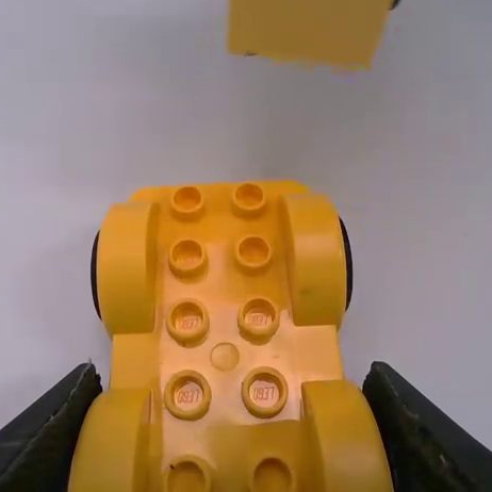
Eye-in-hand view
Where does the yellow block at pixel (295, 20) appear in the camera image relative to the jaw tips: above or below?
above
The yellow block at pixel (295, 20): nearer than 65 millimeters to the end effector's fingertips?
no
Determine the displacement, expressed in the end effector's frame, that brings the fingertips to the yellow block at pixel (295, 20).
15 millimeters to the right, 76 millimeters up, 27 millimeters forward
